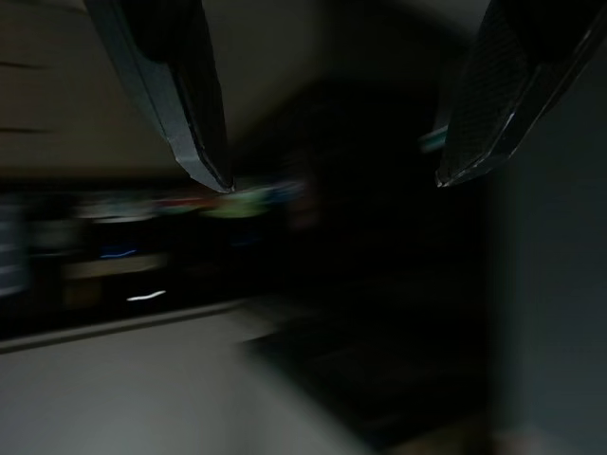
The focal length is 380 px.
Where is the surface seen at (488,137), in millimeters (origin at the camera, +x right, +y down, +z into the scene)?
(41, -22, 82)

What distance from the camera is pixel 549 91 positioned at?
69 mm

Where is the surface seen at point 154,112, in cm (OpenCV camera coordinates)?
(-3.0, -2.4, 7.3)

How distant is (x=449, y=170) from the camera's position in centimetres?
10.6

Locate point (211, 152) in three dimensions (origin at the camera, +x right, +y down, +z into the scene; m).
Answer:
(-0.021, -0.019, 0.087)

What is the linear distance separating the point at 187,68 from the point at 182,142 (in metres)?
0.016

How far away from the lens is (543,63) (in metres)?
0.065

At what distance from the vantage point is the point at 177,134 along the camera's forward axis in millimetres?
78

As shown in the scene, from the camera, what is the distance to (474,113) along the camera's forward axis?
85 mm

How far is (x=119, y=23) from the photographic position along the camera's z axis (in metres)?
0.061

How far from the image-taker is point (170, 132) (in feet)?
0.255

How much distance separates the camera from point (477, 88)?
82 millimetres

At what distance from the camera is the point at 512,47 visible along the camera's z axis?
0.226 feet
